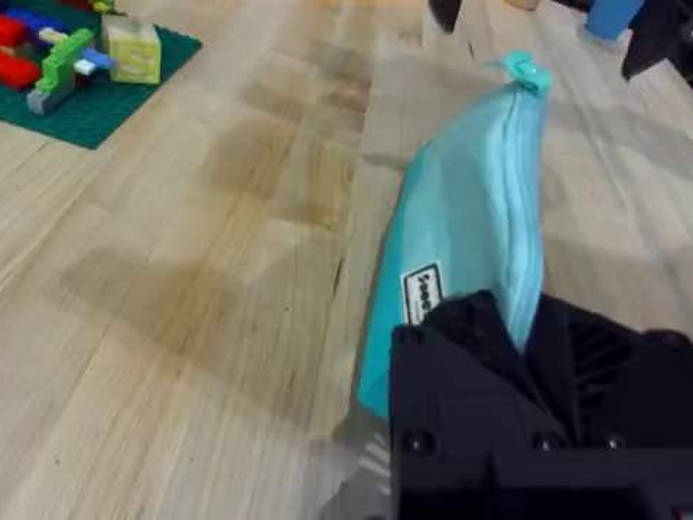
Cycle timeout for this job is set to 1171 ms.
Prompt: Estimate the distance between the camera and point <211, 490>. Use inches.
Response: 7.6

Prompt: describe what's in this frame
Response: A black gripper is at a teal zippered pouch on a light wooden table, with colourful toy bricks on a green baseplate in the top left corner.

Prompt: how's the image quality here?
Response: well lit but a bit soft

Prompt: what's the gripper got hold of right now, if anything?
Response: a teal zippered pouch

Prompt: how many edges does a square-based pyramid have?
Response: A square-based pyramid has eight edges.

Prompt: How much is the distance from point <111, 403> to the bag near <465, 230> (inches)?
Response: 6.2

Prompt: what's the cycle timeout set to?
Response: 1171 ms

Prompt: Which is nearest the camera out of point <371, 260> and the bag near <465, 230>?
Response: bag near <465, 230>

